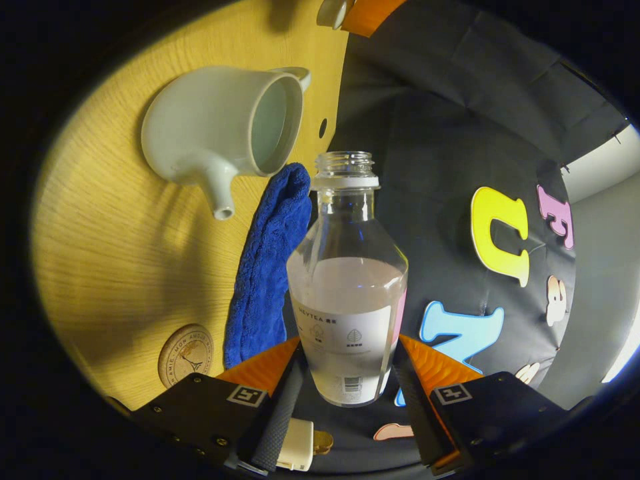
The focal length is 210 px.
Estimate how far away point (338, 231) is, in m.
0.09
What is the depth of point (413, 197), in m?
0.58
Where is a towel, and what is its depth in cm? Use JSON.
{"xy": [256, 332], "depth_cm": 26.5}
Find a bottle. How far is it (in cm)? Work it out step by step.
Pixel: (348, 264)
Endpoints: (288, 279), (407, 279)
Span in the image = 407 − 288 = 119 px
True span ≈ 4.9 cm
Distance from the camera = focal length × true span / span in the image = 210 × 4.9 / 119 = 8.6 cm
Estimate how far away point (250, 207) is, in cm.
25.5
